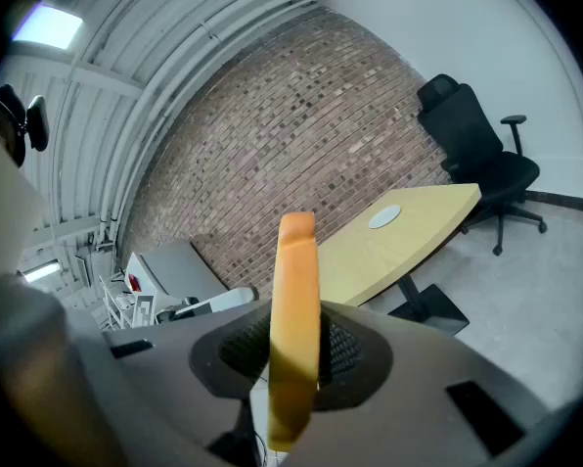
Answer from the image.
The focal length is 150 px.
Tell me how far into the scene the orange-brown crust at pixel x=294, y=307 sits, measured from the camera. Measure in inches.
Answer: 3.2
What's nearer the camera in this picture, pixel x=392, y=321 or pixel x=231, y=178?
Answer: pixel x=392, y=321
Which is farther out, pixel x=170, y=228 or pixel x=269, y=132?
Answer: pixel x=170, y=228
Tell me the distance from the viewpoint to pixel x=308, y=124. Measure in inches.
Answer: 38.4
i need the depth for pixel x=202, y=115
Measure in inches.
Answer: 42.8
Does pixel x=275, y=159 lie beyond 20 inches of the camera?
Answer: Yes.
